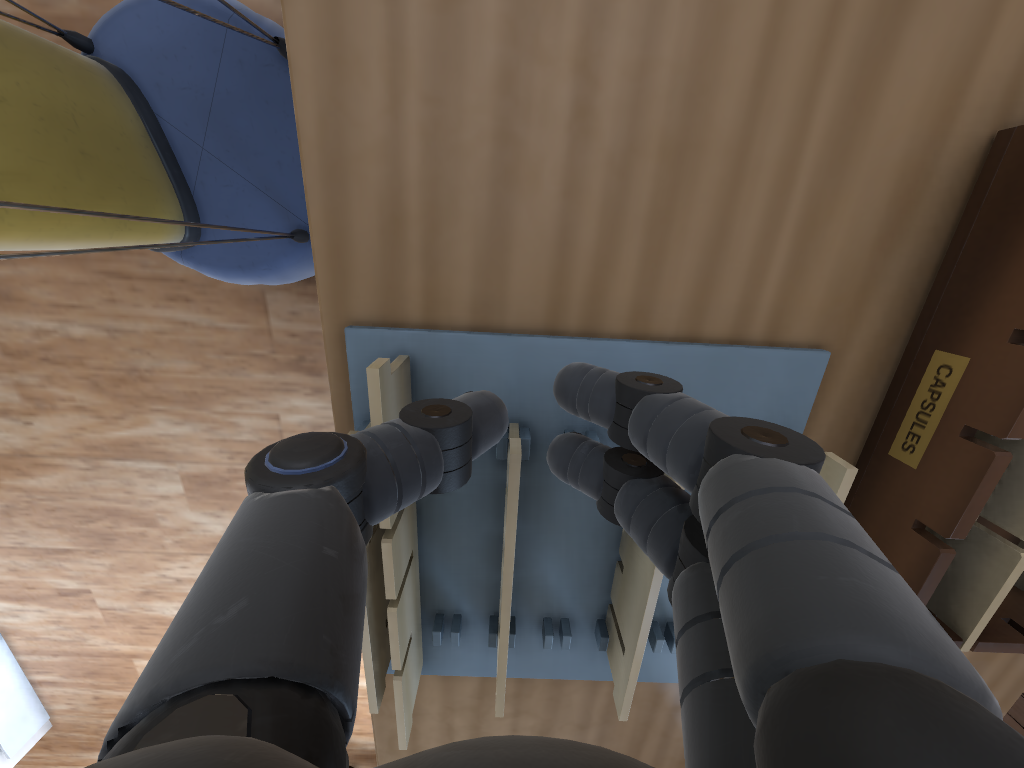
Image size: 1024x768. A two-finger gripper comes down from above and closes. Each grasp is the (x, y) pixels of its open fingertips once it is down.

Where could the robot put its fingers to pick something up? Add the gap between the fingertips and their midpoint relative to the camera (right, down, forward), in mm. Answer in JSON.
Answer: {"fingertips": [[487, 565], [526, 566]], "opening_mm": 27, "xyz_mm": [-4, 124, 257]}

